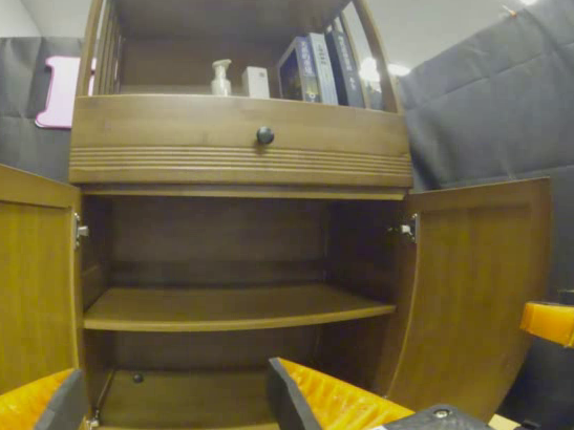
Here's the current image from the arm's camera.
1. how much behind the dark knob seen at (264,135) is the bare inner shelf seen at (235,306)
The bare inner shelf seen at (235,306) is farther by 9 cm.
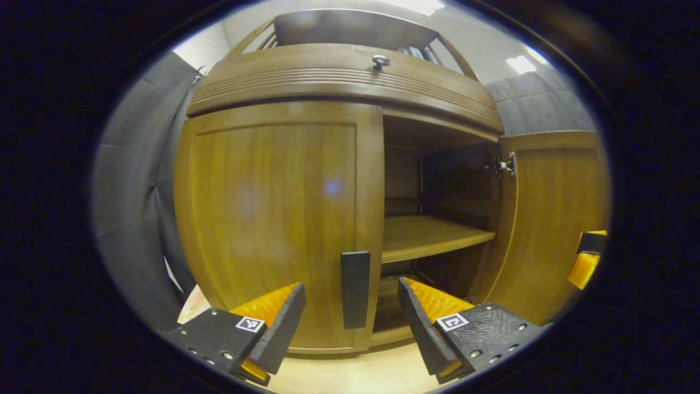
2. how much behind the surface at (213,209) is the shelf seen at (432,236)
The shelf seen at (432,236) is farther by 13 cm.
